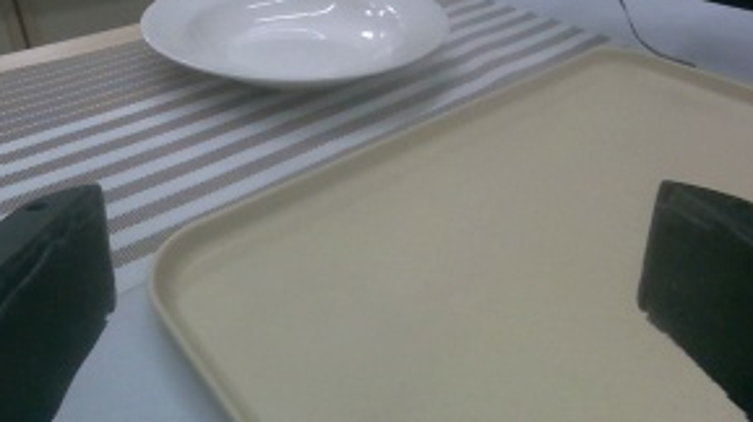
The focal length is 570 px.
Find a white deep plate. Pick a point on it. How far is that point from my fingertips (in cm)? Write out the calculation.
Where the fingertips would meet: at (366, 207), depth ≈ 11.4 cm
White deep plate: at (285, 29), depth ≈ 44.5 cm
Forward = object depth − fingertip depth = 44.5 − 11.4 = 33.1 cm
Right of the fingertips ≈ -3.6 cm
Down from the fingertips ≈ -11.8 cm
Total distance = √(forward² + right² + down²) = √(33.1² + (-3.6)² + (-11.8)²) = 35.3 cm
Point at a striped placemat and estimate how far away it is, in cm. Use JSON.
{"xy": [186, 136], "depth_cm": 32.6}
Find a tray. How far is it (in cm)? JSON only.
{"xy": [415, 334], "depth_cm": 21.1}
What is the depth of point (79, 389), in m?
0.193
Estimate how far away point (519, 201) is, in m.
0.276
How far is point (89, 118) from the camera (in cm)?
34.3
